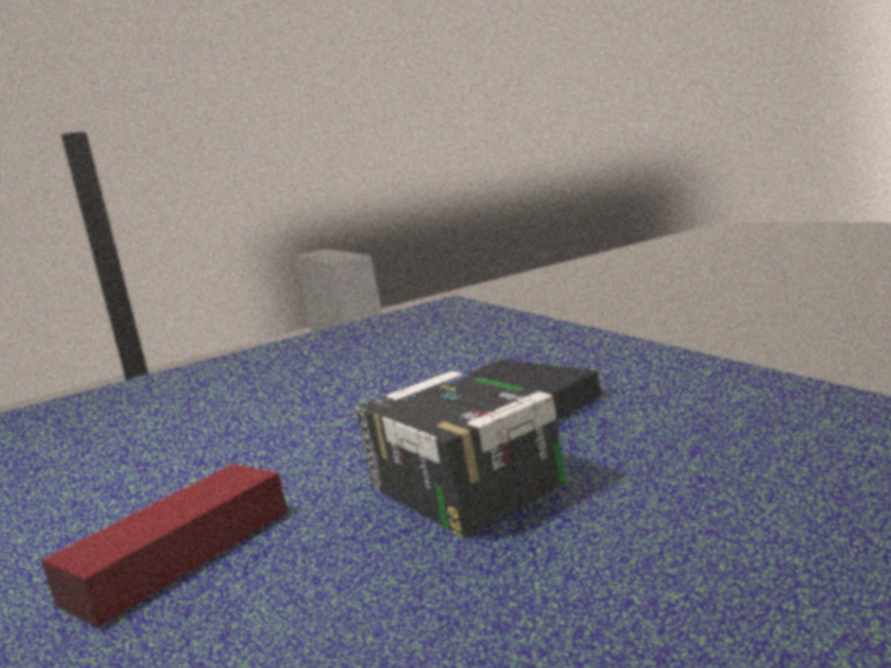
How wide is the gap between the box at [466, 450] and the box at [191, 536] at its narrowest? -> about 0.071 m
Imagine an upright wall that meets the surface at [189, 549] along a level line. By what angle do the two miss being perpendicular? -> about 90°
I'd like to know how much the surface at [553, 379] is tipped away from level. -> about 0°
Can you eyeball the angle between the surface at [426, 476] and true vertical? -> about 0°
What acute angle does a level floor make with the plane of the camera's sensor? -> about 77°
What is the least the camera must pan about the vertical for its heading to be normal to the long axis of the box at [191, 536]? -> about 51°
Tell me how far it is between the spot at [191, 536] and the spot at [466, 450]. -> about 0.216 m
